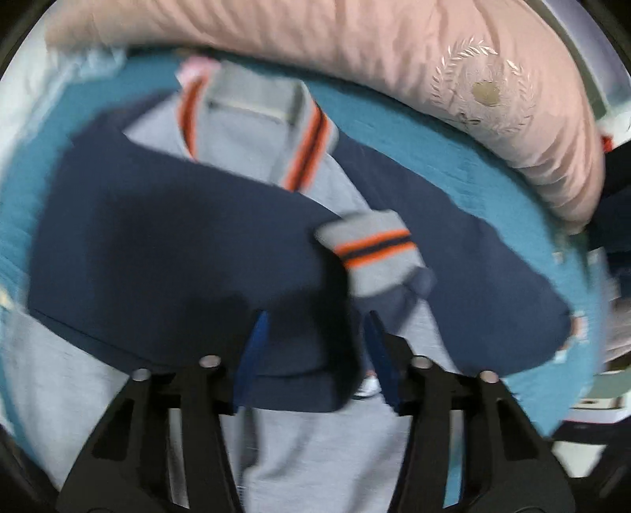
Q1. Which is nearer in depth, the spot at pixel (407, 89) or the spot at pixel (191, 220)?
1: the spot at pixel (191, 220)
2: the spot at pixel (407, 89)
A1. 1

Q2. How far does the spot at pixel (196, 440) lie from the point of view of this shot?
1: 7.8 cm
2: 4.3 cm
A2. 2

Q3. Depth to the spot at pixel (397, 319), please.
1: 4.3 cm
2: 8.0 cm
3: 14.7 cm
A3. 3

